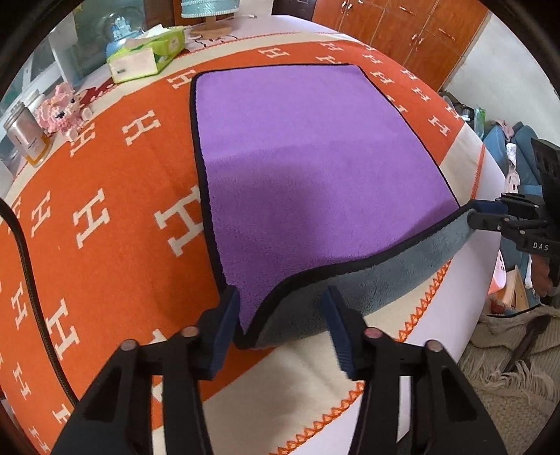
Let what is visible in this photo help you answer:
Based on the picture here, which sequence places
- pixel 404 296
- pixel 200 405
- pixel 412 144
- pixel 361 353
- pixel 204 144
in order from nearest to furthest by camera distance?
1. pixel 200 405
2. pixel 361 353
3. pixel 404 296
4. pixel 204 144
5. pixel 412 144

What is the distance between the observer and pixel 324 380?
130mm

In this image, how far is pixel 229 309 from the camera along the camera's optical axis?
0.322 ft

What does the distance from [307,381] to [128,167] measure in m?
0.247

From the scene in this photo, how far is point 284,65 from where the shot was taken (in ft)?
0.839

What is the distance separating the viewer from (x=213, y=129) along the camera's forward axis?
189 millimetres

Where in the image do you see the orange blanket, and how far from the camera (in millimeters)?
(104, 217), 149 millimeters

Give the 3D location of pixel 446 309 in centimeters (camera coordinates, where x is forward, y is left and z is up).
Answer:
(16.2, -17.1, -7.4)

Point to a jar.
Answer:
(26, 137)

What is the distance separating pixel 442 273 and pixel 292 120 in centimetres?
22.7

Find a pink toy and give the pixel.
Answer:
(59, 108)

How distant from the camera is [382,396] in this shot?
0.047m

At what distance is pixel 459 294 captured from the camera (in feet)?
0.556

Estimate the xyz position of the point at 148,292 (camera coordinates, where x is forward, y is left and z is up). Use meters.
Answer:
(0.136, 0.098, -0.041)

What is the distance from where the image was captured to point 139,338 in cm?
12.3

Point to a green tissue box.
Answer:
(147, 56)

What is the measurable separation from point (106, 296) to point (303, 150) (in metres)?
0.218

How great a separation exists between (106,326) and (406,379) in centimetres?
25.7

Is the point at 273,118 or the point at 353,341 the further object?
the point at 273,118

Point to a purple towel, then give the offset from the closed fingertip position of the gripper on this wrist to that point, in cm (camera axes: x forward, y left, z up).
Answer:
(308, 168), offset (5.6, -2.7, 9.7)

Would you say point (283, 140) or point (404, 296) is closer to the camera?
point (404, 296)

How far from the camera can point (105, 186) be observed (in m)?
0.160
